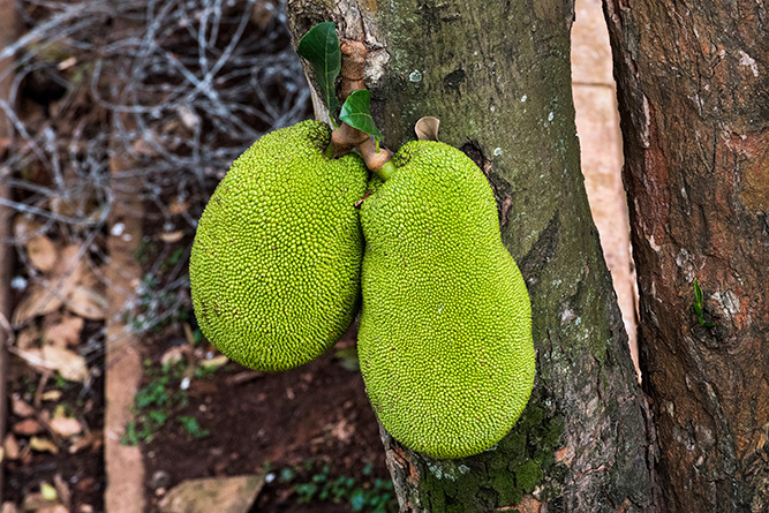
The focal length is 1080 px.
Q: Say the depth of the green leaf @ (323, 59).
A: about 1.17 m
Q: Say the depth of the green jackfruit @ (443, 308).
A: about 1.24 m
Q: Say the depth of the fruit stem @ (349, 133).
A: about 1.23 m
Q: Say the depth of the spot at (565, 414).
A: about 1.37 m
Q: Say the depth of the spot at (560, 103).
A: about 1.33 m
Q: Say the depth of the spot at (741, 141).
A: about 1.40 m
Q: Camera-to-spot at (283, 190) range?
A: about 1.25 m
